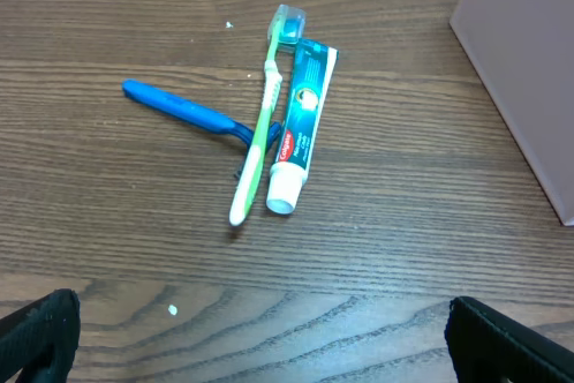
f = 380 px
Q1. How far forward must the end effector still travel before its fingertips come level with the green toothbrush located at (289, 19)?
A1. Roughly 237 millimeters.

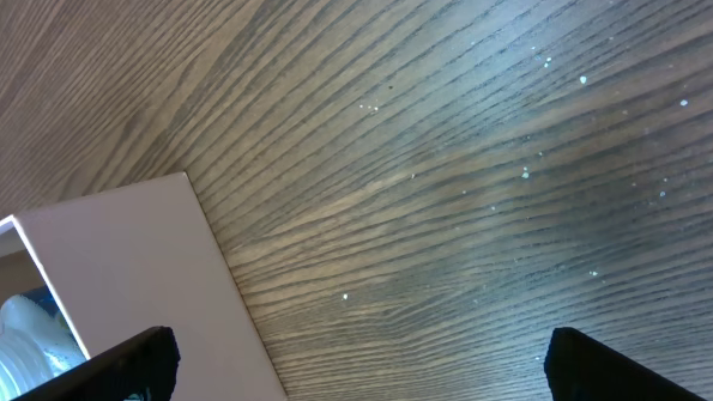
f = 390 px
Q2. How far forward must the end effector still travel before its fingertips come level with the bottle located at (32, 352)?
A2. Roughly 77 millimeters.

